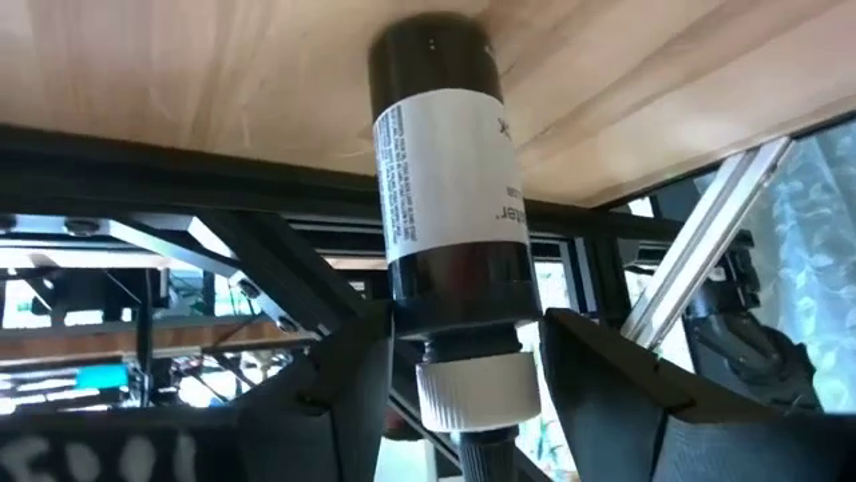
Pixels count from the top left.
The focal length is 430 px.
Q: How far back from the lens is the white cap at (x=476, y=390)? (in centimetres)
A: I'd say 9.0 centimetres.
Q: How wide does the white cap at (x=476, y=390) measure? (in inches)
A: 0.6 inches, roughly.
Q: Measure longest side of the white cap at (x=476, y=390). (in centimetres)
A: It measures roughly 2.5 centimetres.
